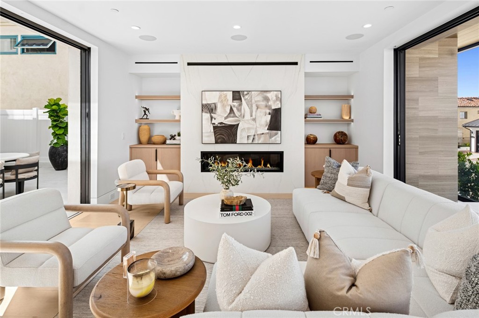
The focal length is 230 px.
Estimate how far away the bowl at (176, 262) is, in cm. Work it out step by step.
Endpoints: (150, 257), (195, 257)
Physical size ~ 27.6 cm
Size in the image = 195 - 150 = 45 px
Distance from the camera = focal length * physical size / size in the image = 230 * 27.6 / 45 = 141.1 cm
